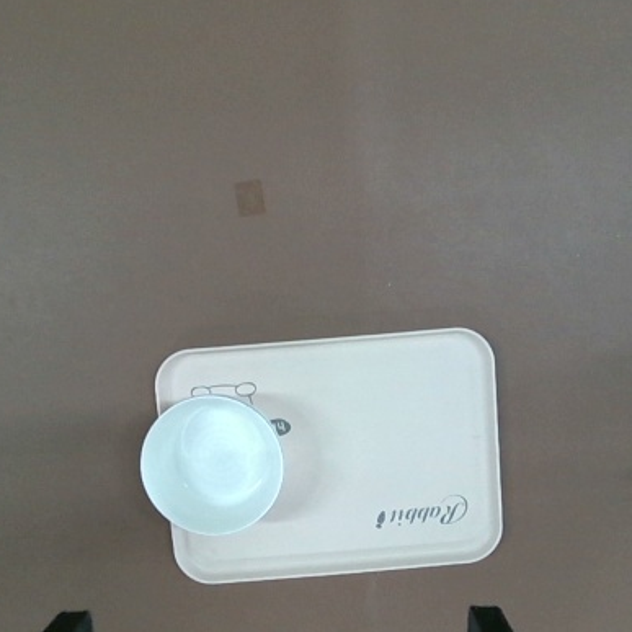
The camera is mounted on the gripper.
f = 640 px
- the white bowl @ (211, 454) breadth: 11.8 centimeters
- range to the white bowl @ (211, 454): 56.8 centimeters
